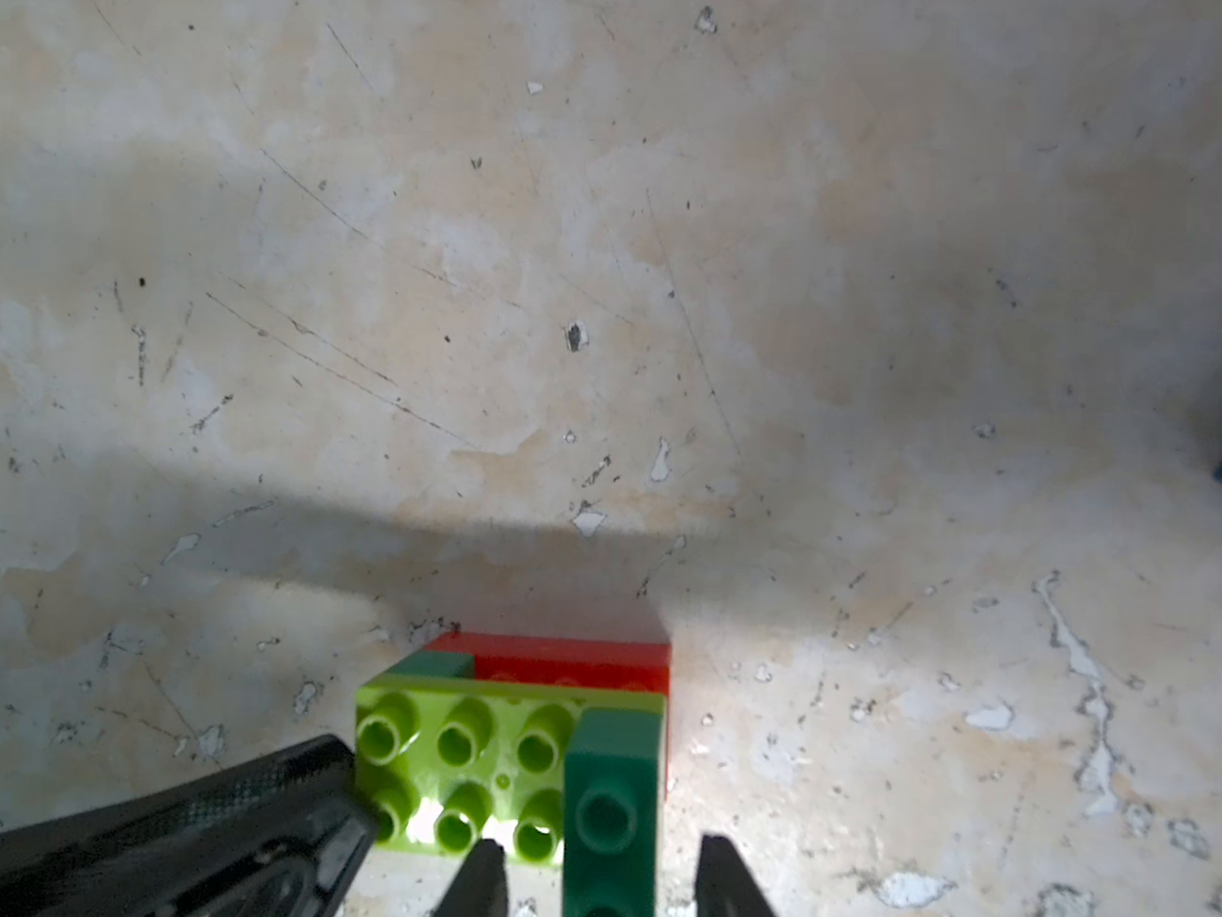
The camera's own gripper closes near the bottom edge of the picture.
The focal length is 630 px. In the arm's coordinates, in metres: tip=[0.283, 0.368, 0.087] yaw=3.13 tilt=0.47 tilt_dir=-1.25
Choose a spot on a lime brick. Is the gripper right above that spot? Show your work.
Lime brick: pixel (463, 774)
Going straight down, the gripper lands at: (590, 855)
Error right in the picture ≈ -0.027 m
Error up in the picture ≈ 0.003 m
Picture right, in the arm's axes = (cos(yaw), sin(yaw)) = (cos(3.13), sin(3.13)) = (-1.000, 0.012)
Picture up, in the arm's axes = (-sin(yaw), cos(yaw)) = (-0.012, -1.000)
Move = error right × picture right + error up × picture up = -0.027 × (-1.000, 0.012) + 0.003 × (-0.012, -1.000) = (0.027, -0.003) m
Target = tip + move = (0.283, 0.368) + (0.027, -0.003) = (0.310, 0.365) m
Distance to move = √(0.027² + (-0.003)²) = 0.027 m
Lined up (within 0.02 m)? 0.027 ≥ 0.02, so no
